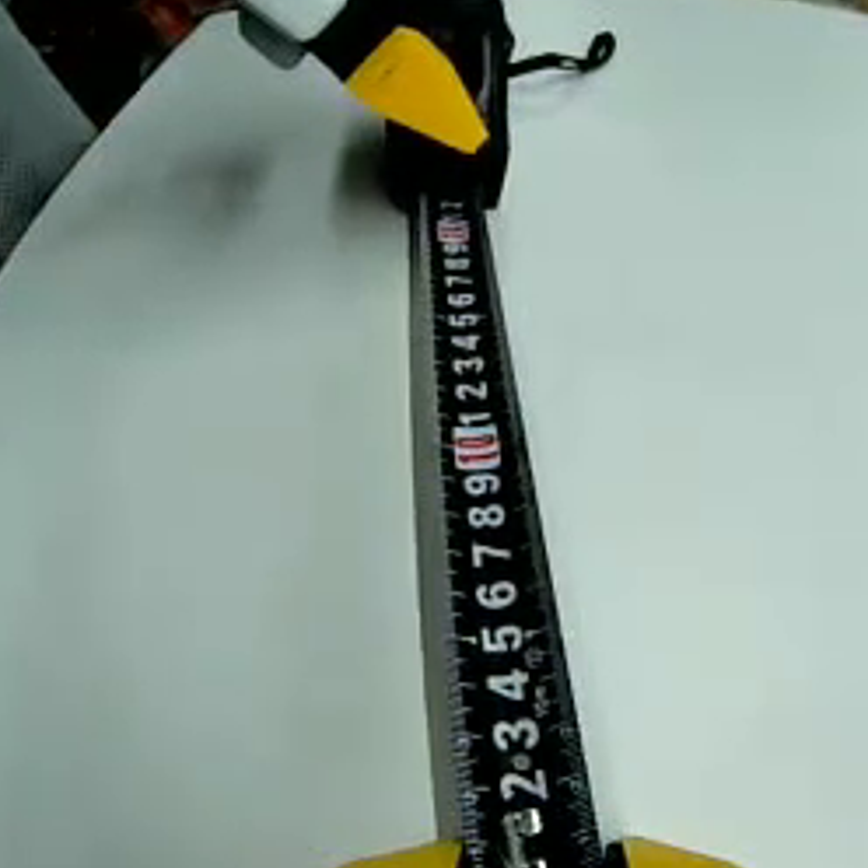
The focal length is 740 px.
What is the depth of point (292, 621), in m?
0.151
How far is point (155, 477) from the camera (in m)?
0.173
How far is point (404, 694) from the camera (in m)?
0.143
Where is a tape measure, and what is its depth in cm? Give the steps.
Position in the image: (488, 593)
Edges: (423, 565), (540, 544)
Apparent span = √((540 - 423)² + (565 - 544)²) = 119 px
Actual span ≈ 2.5 cm
Depth = focal length · actual span / apparent span = 740 · 2.5 / 119 = 15.5 cm
